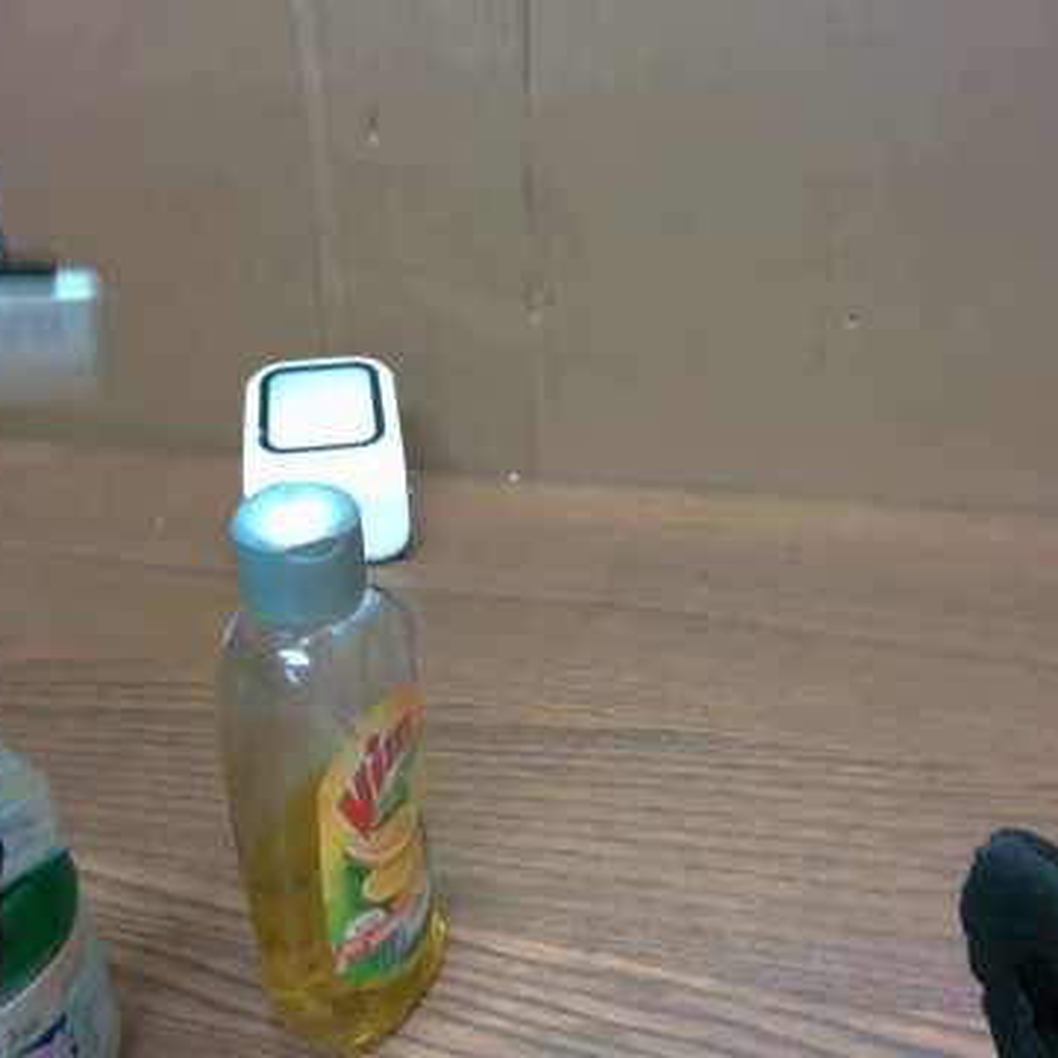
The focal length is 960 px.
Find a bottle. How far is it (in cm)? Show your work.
Location: (321, 715)
Opposite edges: (227, 776), (420, 756)
Size in the image = √((420 − 227)² + (776 − 756)²) = 194 px
Real size ≈ 5.0 cm
Distance from the camera = focal length × real size / size in the image = 960 × 5.0 / 194 = 24.7 cm
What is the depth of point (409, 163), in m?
0.59
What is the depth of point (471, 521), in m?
0.60
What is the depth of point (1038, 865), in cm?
8.4
